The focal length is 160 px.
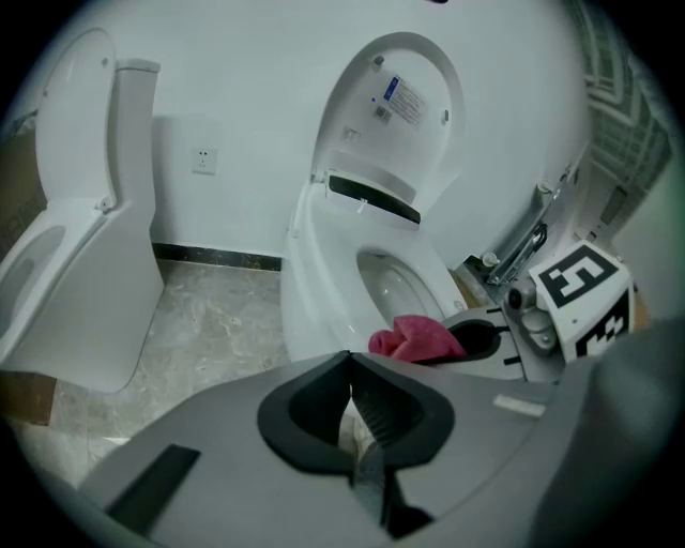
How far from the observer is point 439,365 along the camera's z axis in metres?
0.115

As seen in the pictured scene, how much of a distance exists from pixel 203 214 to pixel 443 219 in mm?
1157

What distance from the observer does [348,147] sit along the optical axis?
0.347m

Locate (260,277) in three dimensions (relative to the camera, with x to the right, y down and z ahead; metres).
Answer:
(-0.386, 0.024, 0.701)

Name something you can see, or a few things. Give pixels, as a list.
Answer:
- white wall [237, 97]

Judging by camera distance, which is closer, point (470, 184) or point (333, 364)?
point (333, 364)

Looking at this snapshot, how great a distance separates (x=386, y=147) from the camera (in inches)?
14.68

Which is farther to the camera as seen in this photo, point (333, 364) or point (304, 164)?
point (304, 164)

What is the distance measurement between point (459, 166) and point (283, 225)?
659mm

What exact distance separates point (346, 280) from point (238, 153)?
21.19 inches

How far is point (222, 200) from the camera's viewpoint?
47.0 centimetres

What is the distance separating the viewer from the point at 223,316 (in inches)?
20.25

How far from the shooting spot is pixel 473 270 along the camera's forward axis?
1176 millimetres

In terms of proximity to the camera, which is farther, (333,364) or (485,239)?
(485,239)

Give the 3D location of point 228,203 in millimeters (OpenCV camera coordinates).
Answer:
(-417, -250, 486)

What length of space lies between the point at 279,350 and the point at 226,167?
2.133ft

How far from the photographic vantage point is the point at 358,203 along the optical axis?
35.6 centimetres

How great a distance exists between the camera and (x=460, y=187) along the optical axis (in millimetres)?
680
